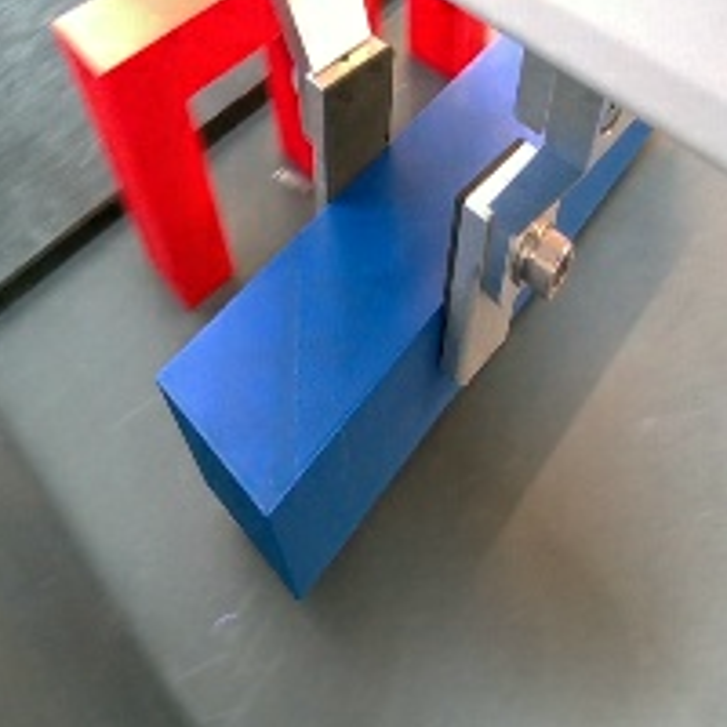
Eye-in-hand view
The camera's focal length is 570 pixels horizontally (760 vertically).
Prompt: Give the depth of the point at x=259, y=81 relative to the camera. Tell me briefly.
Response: Depth: 0.248 m.

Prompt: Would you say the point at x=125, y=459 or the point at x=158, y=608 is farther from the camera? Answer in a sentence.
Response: The point at x=125, y=459 lies farther out.

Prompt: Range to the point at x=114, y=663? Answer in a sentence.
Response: The point at x=114, y=663 sits about 0.128 m away.

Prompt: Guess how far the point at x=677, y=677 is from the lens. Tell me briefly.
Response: 0.130 m from the camera.

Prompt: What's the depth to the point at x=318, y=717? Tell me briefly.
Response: Roughly 0.132 m.

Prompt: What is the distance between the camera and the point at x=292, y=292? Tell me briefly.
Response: About 0.150 m.

